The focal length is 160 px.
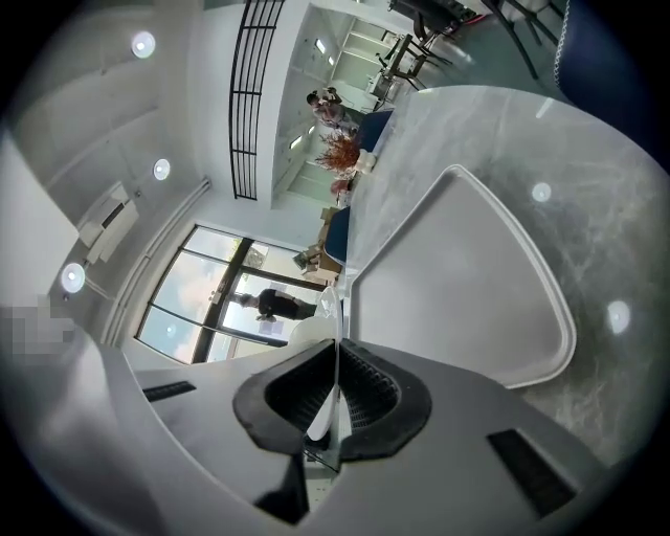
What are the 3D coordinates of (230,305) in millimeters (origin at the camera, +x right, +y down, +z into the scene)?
(-2489, 983, 3269)

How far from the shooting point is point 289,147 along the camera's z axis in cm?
412.2

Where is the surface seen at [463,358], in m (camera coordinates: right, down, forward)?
(0.134, 0.101, 0.126)

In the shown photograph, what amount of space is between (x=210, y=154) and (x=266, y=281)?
405.9 centimetres

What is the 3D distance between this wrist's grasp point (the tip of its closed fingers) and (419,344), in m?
0.164

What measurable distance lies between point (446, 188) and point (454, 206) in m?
0.039

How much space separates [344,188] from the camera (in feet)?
17.753

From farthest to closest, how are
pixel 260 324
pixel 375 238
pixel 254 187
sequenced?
pixel 254 187 > pixel 260 324 > pixel 375 238

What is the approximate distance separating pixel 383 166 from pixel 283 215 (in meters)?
4.842

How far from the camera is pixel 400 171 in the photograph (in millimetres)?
389

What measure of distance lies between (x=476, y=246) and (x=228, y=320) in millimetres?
4152

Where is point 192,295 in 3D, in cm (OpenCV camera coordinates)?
(-348.7, 78.0, 300.6)

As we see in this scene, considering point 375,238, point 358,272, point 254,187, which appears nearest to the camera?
point 375,238

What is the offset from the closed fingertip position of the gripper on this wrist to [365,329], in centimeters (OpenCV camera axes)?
(7.6, 10.2, 24.7)

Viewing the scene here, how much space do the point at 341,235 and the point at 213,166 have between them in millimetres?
5445

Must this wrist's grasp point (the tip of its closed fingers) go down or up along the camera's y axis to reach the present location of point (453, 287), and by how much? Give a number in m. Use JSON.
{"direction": "up", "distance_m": 0.024}

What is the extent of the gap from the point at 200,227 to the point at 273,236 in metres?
2.428

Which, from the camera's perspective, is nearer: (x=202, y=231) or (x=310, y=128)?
(x=202, y=231)

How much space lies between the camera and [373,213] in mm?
523

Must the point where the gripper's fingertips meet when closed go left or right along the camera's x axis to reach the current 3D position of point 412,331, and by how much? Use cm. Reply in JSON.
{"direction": "right", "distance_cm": 12.2}

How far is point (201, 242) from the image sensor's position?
12.251 ft

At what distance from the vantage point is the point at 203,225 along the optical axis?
3.979 metres

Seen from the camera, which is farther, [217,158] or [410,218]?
[217,158]

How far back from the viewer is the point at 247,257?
4004 millimetres

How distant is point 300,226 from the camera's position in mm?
4794

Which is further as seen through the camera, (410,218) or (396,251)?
(396,251)

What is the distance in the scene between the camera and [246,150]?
10.953 feet
